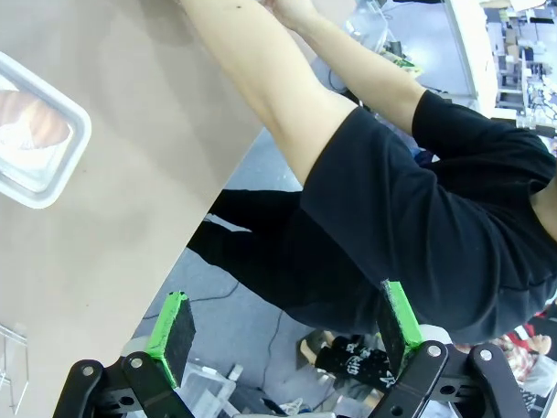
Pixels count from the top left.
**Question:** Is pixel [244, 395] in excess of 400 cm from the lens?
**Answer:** No

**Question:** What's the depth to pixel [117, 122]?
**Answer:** Around 42.5 cm

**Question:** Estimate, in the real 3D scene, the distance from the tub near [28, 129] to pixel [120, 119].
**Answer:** Around 13.5 cm

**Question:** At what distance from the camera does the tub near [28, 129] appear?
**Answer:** Around 33.5 cm

